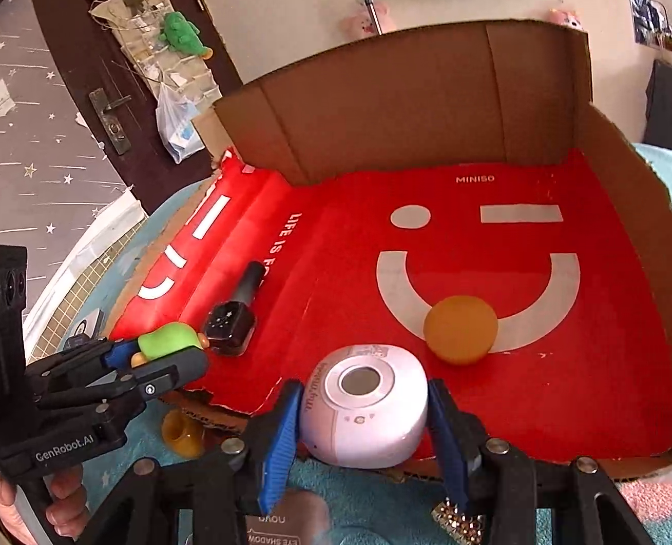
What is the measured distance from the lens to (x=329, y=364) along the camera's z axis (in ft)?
0.365

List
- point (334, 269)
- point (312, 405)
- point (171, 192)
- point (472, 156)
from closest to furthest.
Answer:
point (312, 405), point (334, 269), point (472, 156), point (171, 192)

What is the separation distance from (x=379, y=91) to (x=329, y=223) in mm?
128

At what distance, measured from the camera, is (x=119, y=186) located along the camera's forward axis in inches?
29.36

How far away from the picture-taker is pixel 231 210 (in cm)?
31.1

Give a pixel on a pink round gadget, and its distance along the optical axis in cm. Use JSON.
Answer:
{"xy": [363, 412], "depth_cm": 9.2}

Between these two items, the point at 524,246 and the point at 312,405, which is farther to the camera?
the point at 524,246

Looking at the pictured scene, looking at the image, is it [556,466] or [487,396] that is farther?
[487,396]

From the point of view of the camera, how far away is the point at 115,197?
736mm

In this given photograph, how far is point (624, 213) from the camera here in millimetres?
127

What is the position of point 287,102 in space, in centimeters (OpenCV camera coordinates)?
(-5.0, -16.8, 27.5)

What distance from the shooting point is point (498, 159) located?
249mm

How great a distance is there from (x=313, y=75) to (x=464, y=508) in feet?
1.015

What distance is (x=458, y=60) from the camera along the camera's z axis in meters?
0.197

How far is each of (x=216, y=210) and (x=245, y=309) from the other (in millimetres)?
147

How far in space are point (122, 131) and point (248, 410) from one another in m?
1.049

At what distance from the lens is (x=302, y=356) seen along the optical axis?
0.185 metres

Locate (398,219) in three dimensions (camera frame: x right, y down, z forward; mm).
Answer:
(49, -43, 245)
